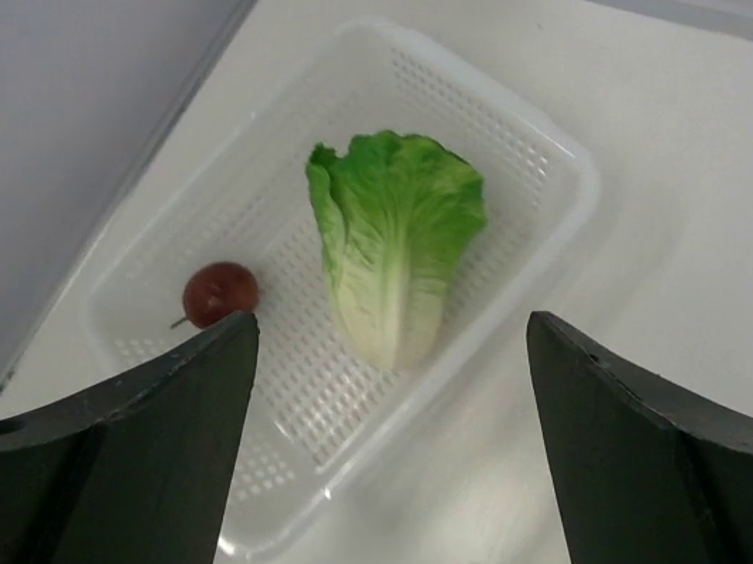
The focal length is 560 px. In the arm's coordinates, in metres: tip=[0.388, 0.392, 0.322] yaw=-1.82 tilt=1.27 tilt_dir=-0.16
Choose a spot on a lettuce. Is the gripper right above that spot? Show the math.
Lettuce: pixel (394, 242)
Going straight down, the gripper lands at: (506, 418)
Error right in the picture ≈ -0.059 m
Error up in the picture ≈ 0.110 m
Picture right, in the arm's axes = (cos(yaw), sin(yaw)) = (cos(-1.82), sin(-1.82)) = (-0.247, -0.969)
Picture up, in the arm's axes = (-sin(yaw), cos(yaw)) = (0.969, -0.247)
Move = error right · picture right + error up · picture up = -0.059 · (-0.247, -0.969) + 0.110 · (0.969, -0.247) = (0.121, 0.030) m
New position = tip + move = (0.388, 0.392) + (0.121, 0.030) = (0.509, 0.422) m
Distance to move = √(0.121² + 0.030²) = 0.125 m
Lined up (within 0.02 m)? 0.125 ≥ 0.02, so no
